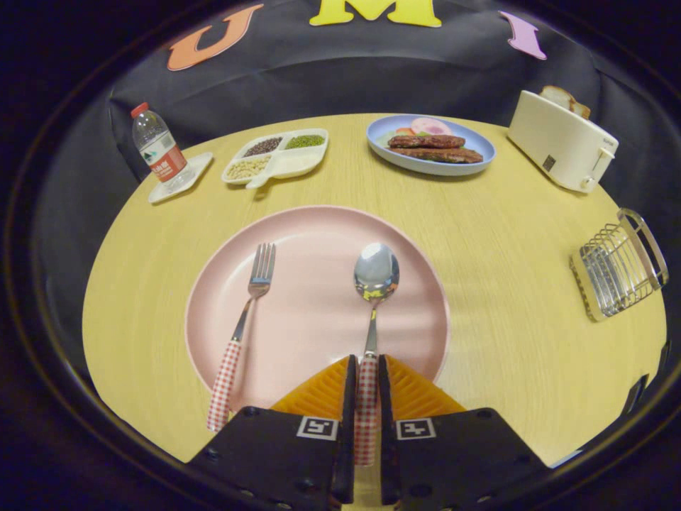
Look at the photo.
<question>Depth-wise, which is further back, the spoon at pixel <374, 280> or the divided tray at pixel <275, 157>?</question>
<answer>divided tray</answer>
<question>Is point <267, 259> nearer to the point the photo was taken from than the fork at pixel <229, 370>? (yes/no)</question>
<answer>No</answer>
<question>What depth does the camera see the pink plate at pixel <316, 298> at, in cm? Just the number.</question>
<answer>17.6</answer>
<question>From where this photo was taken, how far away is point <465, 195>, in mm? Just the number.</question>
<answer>239</answer>
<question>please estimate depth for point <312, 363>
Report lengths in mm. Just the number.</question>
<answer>145</answer>
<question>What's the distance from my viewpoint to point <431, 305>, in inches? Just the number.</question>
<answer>5.9</answer>
